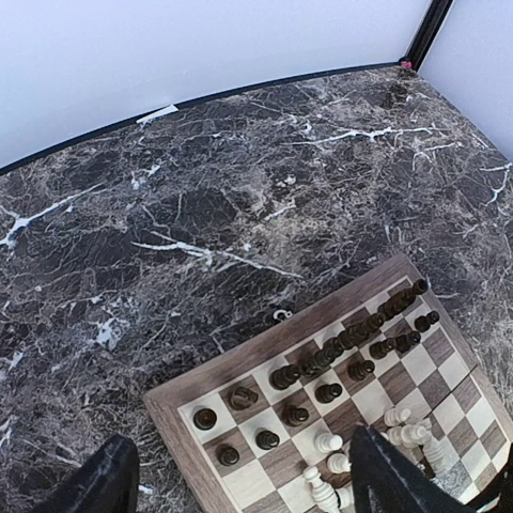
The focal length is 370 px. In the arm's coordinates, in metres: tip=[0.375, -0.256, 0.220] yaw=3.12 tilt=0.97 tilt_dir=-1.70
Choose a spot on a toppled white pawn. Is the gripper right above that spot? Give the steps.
Toppled white pawn: pixel (327, 442)
Where the gripper would land: (208, 456)
Error right in the image ≈ 0.088 m
Error up in the image ≈ 0.008 m
Image right, in the arm's axes = (cos(yaw), sin(yaw)) = (cos(3.12), sin(3.12)) = (-1.000, 0.022)
Image up, in the arm's axes = (-sin(yaw), cos(yaw)) = (-0.022, -1.000)
Move = error right × image right + error up × image up = 0.088 × (-1.000, 0.022) + 0.008 × (-0.022, -1.000) = (-0.088, -0.006) m
Goal = tip + move = (0.375, -0.256) + (-0.088, -0.006) = (0.287, -0.262) m
Length of the move = √((-0.088)² + (-0.006)²) = 0.088 m
Lined up (within 0.02 m)? 0.088 ≥ 0.02, so no
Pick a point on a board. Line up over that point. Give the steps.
Board: pixel (436, 379)
Where the gripper would land: (208, 456)
Error right in the image ≈ 0.207 m
Error up in the image ≈ 0.053 m
Image right, in the arm's axes = (cos(yaw), sin(yaw)) = (cos(3.12), sin(3.12)) = (-1.000, 0.022)
Image up, in the arm's axes = (-sin(yaw), cos(yaw)) = (-0.022, -1.000)
Move = error right × image right + error up × image up = 0.207 × (-1.000, 0.022) + 0.053 × (-0.022, -1.000) = (-0.208, -0.048) m
Goal = tip + move = (0.375, -0.256) + (-0.208, -0.048) = (0.167, -0.304) m
Length of the move = √((-0.208)² + (-0.048)²) = 0.213 m
Lined up already (within 0.02 m)? 0.213 ≥ 0.02, so no
